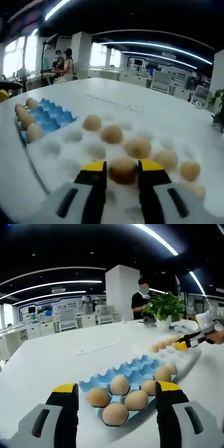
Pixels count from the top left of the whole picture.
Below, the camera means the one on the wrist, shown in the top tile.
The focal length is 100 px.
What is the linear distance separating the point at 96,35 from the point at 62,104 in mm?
5270

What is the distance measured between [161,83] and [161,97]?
178.4 centimetres

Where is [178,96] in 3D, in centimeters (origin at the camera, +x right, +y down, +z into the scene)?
(161.7, -40.7, 200.5)

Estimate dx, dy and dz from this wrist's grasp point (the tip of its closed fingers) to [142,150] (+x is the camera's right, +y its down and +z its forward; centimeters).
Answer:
(1.9, -0.3, 1.0)

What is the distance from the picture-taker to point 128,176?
0.09m

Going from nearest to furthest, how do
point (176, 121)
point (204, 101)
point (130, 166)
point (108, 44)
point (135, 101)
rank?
point (130, 166), point (176, 121), point (135, 101), point (204, 101), point (108, 44)

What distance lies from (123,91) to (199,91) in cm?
231.1

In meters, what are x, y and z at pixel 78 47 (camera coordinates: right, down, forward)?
(-1.521, -2.768, 3.338)

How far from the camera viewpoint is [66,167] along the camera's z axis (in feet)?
0.35

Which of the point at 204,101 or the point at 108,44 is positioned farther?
the point at 108,44

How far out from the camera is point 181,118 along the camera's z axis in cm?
36.0

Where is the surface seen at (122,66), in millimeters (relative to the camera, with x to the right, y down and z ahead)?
(679, -3276, 6402)

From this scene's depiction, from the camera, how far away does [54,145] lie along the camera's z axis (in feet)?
0.45

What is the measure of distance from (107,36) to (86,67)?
6.743 feet

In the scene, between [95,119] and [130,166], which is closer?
[130,166]

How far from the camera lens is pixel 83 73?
3498 millimetres

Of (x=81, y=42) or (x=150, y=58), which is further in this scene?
(x=150, y=58)

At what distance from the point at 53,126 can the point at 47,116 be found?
0.05 metres

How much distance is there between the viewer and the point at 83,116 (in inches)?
9.21

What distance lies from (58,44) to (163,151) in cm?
546.0

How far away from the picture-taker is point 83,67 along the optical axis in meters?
4.06

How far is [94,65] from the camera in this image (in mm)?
5316

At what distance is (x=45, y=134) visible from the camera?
0.15 m

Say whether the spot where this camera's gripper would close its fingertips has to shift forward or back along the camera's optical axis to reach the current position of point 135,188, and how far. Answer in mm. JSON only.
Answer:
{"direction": "back", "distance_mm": 35}

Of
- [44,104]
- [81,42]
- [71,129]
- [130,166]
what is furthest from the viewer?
[81,42]

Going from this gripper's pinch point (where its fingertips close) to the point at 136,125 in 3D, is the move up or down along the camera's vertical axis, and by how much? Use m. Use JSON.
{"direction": "up", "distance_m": 0.028}

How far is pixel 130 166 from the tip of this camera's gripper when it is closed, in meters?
0.03
